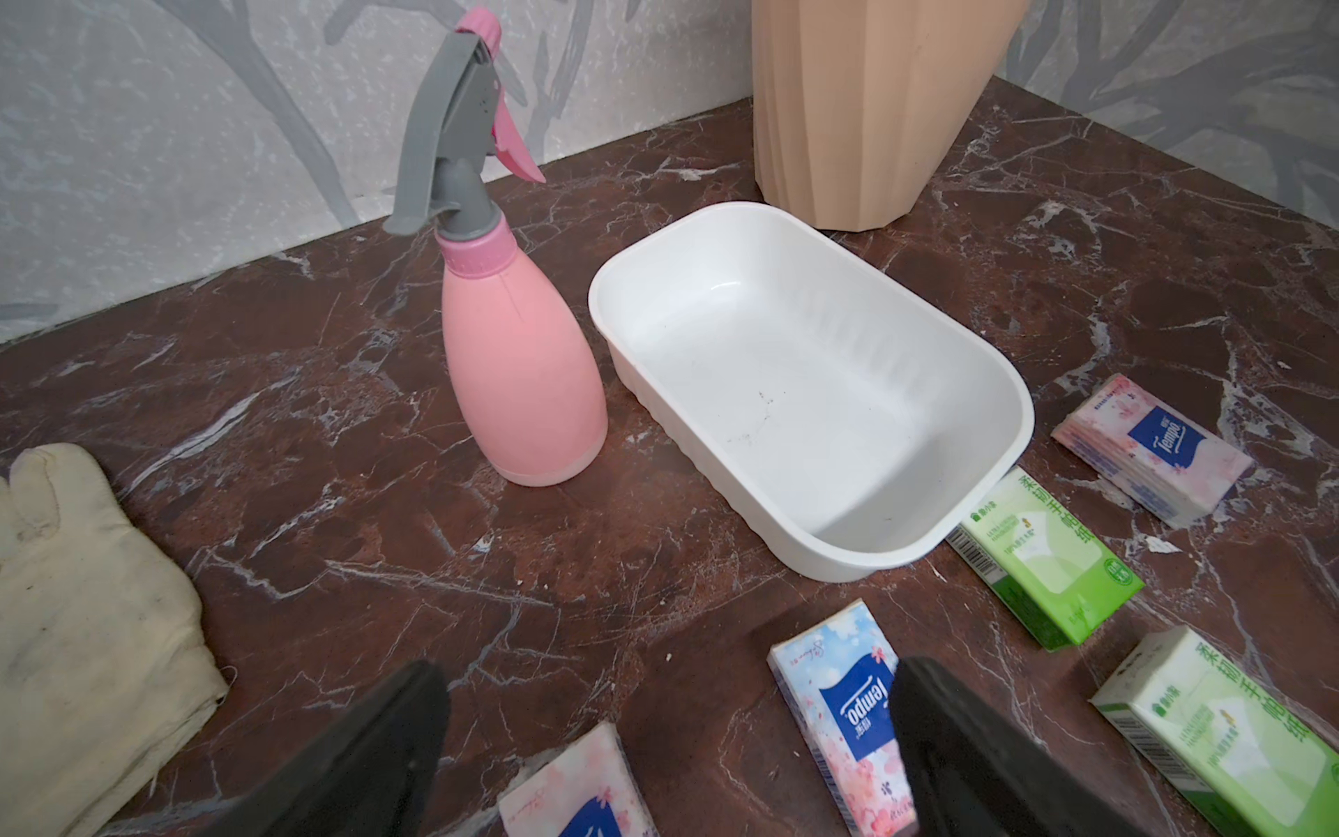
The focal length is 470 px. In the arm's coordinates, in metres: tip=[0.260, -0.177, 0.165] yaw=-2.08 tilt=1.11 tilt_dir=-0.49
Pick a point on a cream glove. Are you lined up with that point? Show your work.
Cream glove: pixel (114, 687)
Spot straight below the gripper: (675, 741)
Gap right in the image ≈ -0.282 m
Gap up in the image ≈ 0.020 m
Image right, in the arm's axes = (cos(yaw), sin(yaw)) = (cos(-2.08), sin(-2.08)) = (-0.487, -0.873)
Image up, in the arm's axes = (-sin(yaw), cos(yaw)) = (0.873, -0.487)
Move = gap right × image right + gap up × image up = -0.282 × (-0.487, -0.873) + 0.020 × (0.873, -0.487) = (0.155, 0.236) m
Target = tip + move = (0.260, -0.177) + (0.155, 0.236) = (0.415, 0.059) m
Length of the move = √(0.155² + 0.236²) = 0.282 m
Lined up (within 0.02 m)? 0.282 ≥ 0.02, so no
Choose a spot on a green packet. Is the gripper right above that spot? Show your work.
Green packet: pixel (1043, 562)
Spot straight below the gripper: (675, 741)
Gap right in the image ≈ 0.184 m
Gap up in the image ≈ 0.068 m
Image right, in the arm's axes = (cos(yaw), sin(yaw)) = (cos(-2.08), sin(-2.08)) = (-0.487, -0.873)
Image up, in the arm's axes = (-sin(yaw), cos(yaw)) = (0.873, -0.487)
Move = gap right × image right + gap up × image up = 0.184 × (-0.487, -0.873) + 0.068 × (0.873, -0.487) = (-0.030, -0.194) m
Target = tip + move = (0.260, -0.177) + (-0.030, -0.194) = (0.230, -0.371) m
Length of the move = √((-0.030)² + (-0.194)²) = 0.196 m
Lined up (within 0.02 m)? 0.196 ≥ 0.02, so no
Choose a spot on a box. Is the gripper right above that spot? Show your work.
Box: pixel (834, 667)
Spot straight below the gripper: (675, 741)
Gap right in the image ≈ 0.072 m
Gap up in the image ≈ 0.024 m
Image right, in the arm's axes = (cos(yaw), sin(yaw)) = (cos(-2.08), sin(-2.08)) = (-0.487, -0.873)
Image up, in the arm's axes = (-sin(yaw), cos(yaw)) = (0.873, -0.487)
Move = gap right × image right + gap up × image up = 0.072 × (-0.487, -0.873) + 0.024 × (0.873, -0.487) = (-0.014, -0.075) m
Target = tip + move = (0.260, -0.177) + (-0.014, -0.075) = (0.246, -0.252) m
Length of the move = √((-0.014)² + (-0.075)²) = 0.076 m
Lined up (within 0.02 m)? 0.076 ≥ 0.02, so no
